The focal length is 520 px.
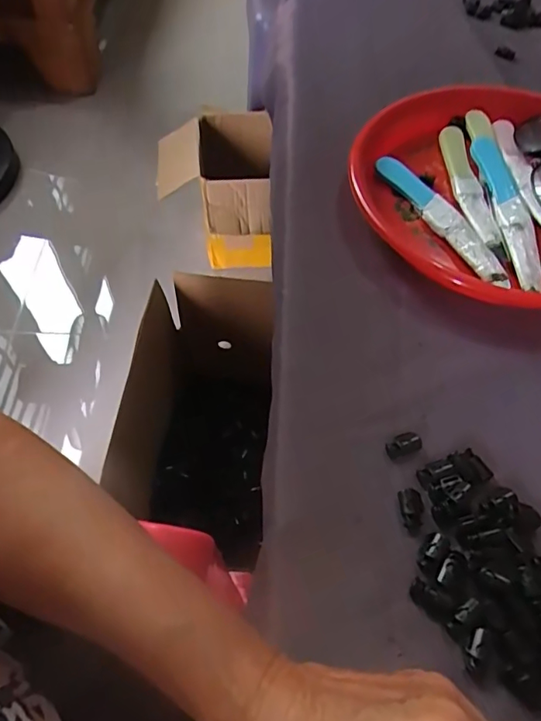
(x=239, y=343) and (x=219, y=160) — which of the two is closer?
(x=239, y=343)

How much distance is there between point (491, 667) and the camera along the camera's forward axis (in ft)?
0.813

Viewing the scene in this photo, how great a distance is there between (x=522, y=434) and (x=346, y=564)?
13.4 centimetres

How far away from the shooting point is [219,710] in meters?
0.202

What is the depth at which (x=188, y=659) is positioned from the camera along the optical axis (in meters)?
0.211

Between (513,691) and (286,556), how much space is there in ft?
0.400

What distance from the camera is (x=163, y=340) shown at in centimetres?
76.2

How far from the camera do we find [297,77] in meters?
0.569

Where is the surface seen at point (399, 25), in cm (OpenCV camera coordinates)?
(15.5, -40.3, 62.5)

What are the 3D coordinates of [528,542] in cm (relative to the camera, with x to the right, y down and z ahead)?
(13.9, 9.8, 27.9)

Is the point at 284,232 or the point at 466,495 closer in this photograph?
the point at 466,495

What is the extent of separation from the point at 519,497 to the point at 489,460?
2.5 centimetres

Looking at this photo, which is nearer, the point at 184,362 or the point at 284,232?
the point at 284,232

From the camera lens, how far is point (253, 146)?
1.164 metres

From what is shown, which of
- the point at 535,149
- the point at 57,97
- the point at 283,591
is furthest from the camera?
the point at 57,97

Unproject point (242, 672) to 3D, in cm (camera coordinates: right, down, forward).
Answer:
(-1.1, 12.4, 20.6)

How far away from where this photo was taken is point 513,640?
0.828ft

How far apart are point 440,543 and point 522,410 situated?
105 mm

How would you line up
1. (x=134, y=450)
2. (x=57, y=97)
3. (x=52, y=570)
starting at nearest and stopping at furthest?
(x=52, y=570) → (x=134, y=450) → (x=57, y=97)

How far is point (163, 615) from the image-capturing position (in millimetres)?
222

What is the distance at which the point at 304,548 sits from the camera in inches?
11.15

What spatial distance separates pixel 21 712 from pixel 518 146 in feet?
1.789
